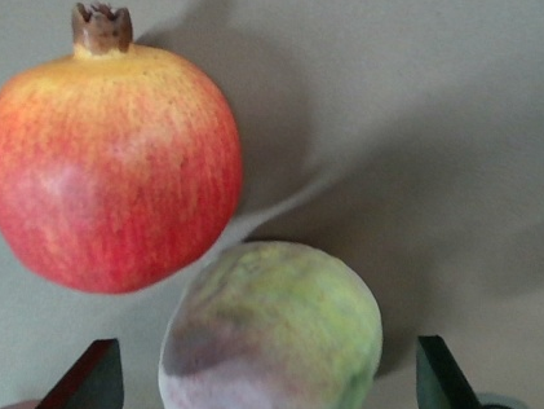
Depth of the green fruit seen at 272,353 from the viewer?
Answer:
14.6 cm from the camera.
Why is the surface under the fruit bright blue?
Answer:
The surface isn't bright blue; it's a plain greyish colour.
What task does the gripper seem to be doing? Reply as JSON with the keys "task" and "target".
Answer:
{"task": "reaching to pick up a fruit", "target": "the greenish fruit between the gripper's fingers"}
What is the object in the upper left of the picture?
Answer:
a pomegranate
